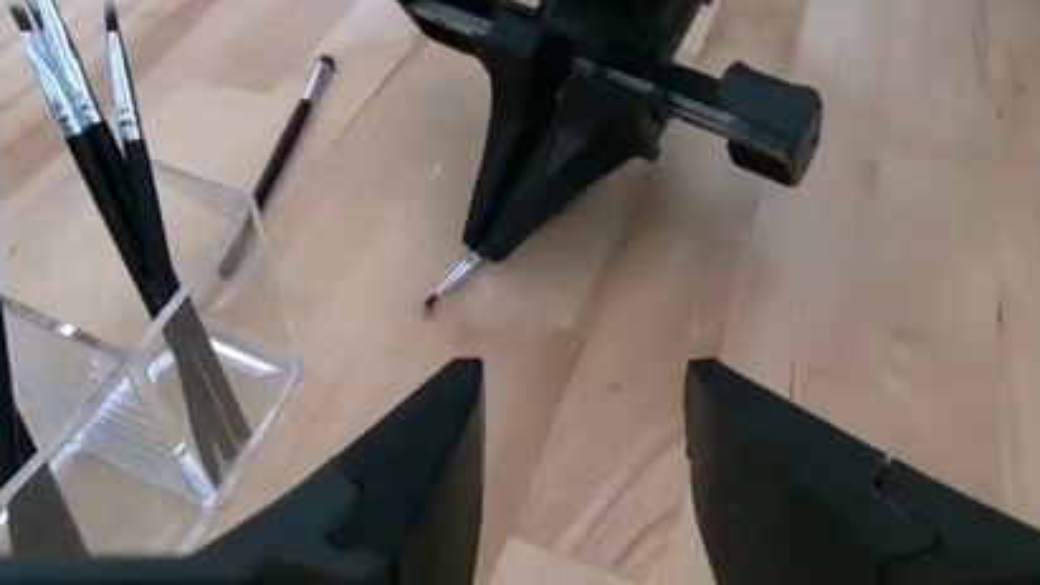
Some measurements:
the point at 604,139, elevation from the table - 37mm
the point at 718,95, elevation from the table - 59mm
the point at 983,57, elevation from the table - 0mm
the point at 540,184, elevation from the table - 26mm
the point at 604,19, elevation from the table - 78mm
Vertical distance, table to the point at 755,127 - 55mm
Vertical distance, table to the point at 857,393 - 0mm
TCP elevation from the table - 142mm
